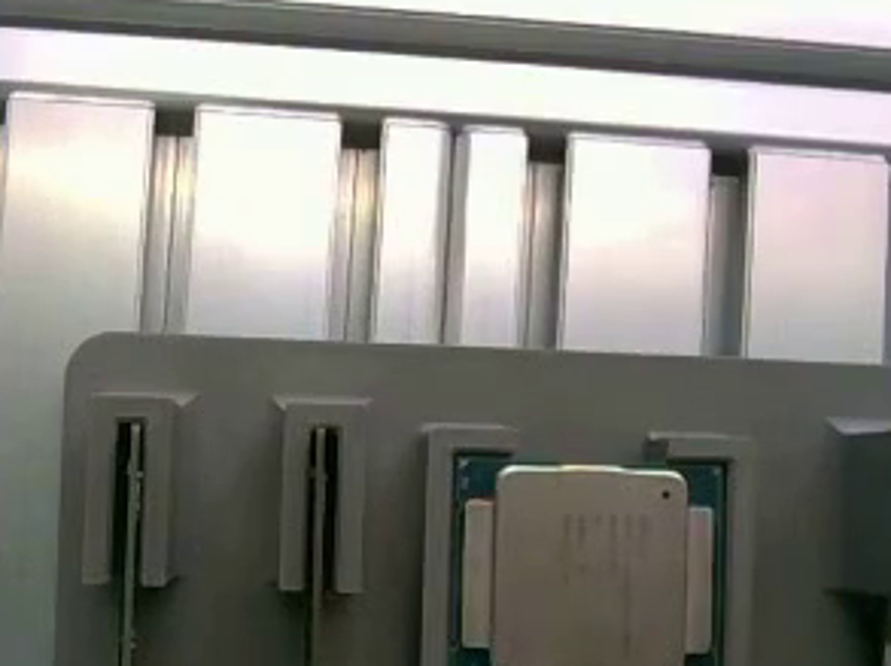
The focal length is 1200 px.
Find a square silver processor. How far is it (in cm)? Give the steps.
Location: (588, 576)
Endpoints: (495, 575), (686, 580)
Size in pixels = √((686 - 495)² + (580 - 575)²) = 191 px
Actual size ≈ 3.7 cm
Depth = focal length · actual size / size in pixels = 1200 · 3.7 / 191 = 23.2 cm
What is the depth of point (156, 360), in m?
0.245
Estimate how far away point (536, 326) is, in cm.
25.8
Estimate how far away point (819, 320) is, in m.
0.256
